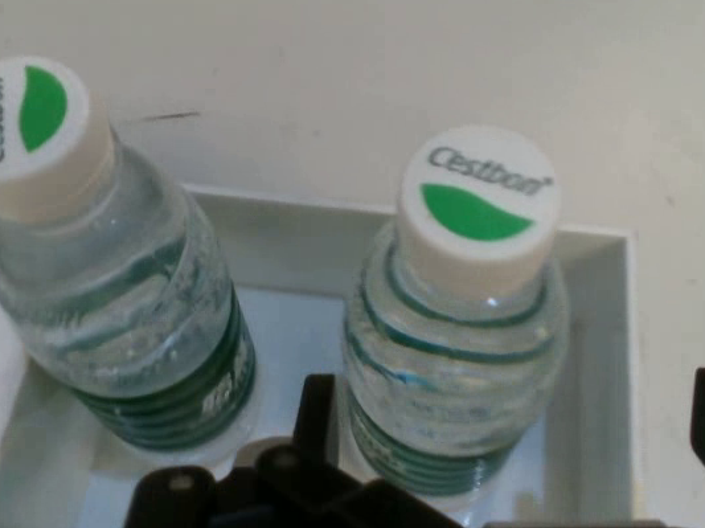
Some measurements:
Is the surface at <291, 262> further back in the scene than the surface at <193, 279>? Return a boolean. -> True
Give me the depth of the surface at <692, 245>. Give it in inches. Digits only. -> 14.0
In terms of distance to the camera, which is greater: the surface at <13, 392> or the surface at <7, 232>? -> surface at <13, 392>
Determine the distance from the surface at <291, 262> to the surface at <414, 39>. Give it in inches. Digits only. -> 6.2
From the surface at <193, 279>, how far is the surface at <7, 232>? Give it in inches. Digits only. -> 2.0
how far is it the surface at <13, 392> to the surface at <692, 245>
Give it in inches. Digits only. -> 11.0
